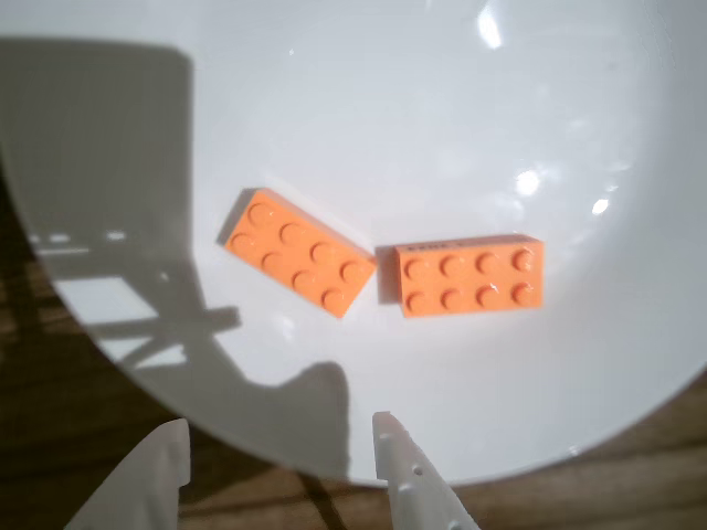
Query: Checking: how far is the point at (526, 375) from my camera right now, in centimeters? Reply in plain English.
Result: In this image, the depth of the point at (526, 375) is roughly 10.7 cm.
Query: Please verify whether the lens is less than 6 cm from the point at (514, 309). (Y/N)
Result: N
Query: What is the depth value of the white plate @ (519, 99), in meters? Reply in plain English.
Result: The distance between the lens and the white plate @ (519, 99) is 0.107 m.
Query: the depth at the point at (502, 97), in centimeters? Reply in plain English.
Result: The range from the camera to the point at (502, 97) is 10.8 cm.
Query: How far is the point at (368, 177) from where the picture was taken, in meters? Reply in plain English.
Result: The distance between the lens and the point at (368, 177) is 0.113 m.
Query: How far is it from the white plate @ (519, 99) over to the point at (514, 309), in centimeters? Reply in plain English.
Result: A string stretched from the white plate @ (519, 99) to the point at (514, 309) would measure 5.9 cm.
